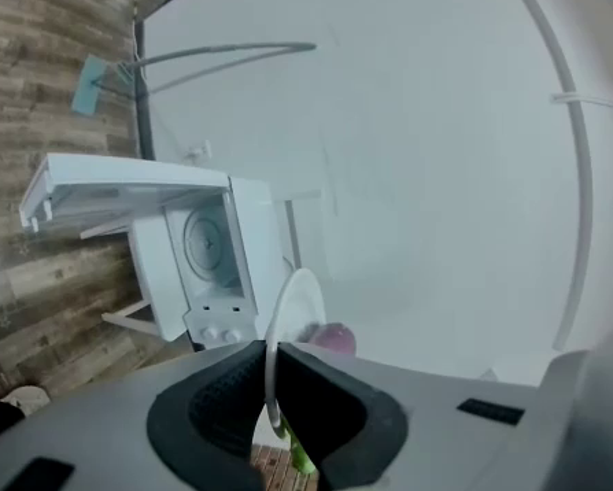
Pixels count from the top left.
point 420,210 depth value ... 71.7 centimetres
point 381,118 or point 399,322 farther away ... point 399,322
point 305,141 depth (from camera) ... 71.6 centimetres
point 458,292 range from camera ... 76.1 centimetres
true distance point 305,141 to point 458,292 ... 83.8 centimetres
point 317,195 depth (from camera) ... 74.2 centimetres
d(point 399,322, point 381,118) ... 78.6 centimetres
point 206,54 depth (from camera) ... 65.6 centimetres
